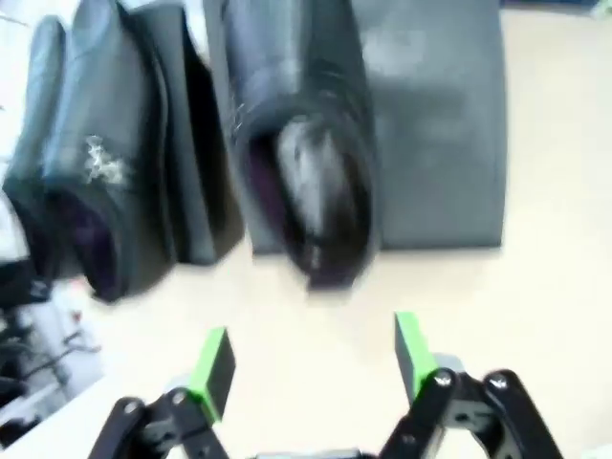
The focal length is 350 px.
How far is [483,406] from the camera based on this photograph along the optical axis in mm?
90

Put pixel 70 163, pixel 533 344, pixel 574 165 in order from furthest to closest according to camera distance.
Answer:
pixel 533 344, pixel 574 165, pixel 70 163

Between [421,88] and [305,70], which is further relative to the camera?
[421,88]

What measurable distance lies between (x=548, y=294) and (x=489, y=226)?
143mm

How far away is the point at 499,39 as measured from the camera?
183 millimetres

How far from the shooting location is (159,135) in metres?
0.246

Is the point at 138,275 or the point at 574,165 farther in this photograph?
the point at 574,165

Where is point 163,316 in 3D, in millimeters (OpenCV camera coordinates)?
(-184, 105, 416)

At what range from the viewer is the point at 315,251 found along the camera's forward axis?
0.175 meters

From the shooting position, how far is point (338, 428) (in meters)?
0.391

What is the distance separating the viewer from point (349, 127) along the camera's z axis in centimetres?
14.5

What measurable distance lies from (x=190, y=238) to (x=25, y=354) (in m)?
2.800

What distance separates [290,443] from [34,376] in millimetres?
2834

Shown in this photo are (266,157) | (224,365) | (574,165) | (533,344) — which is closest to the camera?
(224,365)

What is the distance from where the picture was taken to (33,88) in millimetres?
218

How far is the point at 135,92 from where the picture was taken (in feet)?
0.724

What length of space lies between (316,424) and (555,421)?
1.047ft

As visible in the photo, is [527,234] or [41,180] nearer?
[41,180]

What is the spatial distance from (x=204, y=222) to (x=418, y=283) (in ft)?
0.696

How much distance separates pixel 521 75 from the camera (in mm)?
265

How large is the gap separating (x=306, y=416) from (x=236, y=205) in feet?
0.895

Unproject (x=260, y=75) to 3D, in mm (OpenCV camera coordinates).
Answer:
(-21, -75, 150)

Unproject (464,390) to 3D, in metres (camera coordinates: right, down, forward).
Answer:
(0.051, 0.051, 0.097)
